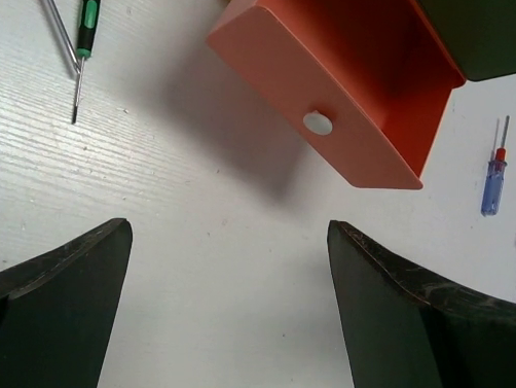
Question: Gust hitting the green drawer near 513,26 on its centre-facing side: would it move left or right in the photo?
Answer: Right

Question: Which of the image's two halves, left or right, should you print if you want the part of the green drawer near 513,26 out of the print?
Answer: Left

